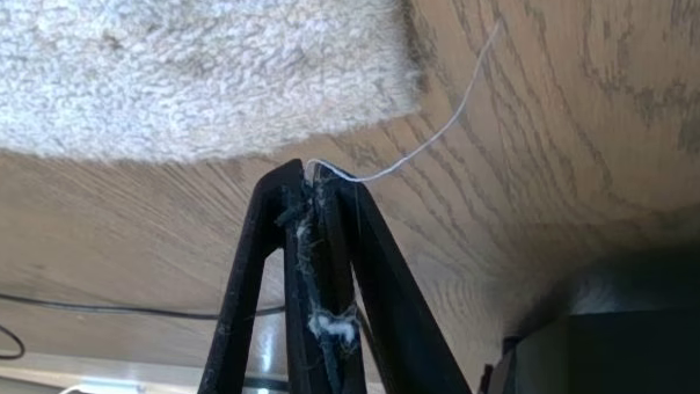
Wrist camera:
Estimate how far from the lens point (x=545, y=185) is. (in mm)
~347 mm
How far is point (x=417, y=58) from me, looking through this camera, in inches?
~9.7 in
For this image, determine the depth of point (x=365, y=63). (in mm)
~239 mm
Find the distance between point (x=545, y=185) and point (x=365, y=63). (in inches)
~5.5 in
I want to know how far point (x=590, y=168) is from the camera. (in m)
~0.327 m
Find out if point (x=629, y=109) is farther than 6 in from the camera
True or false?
True
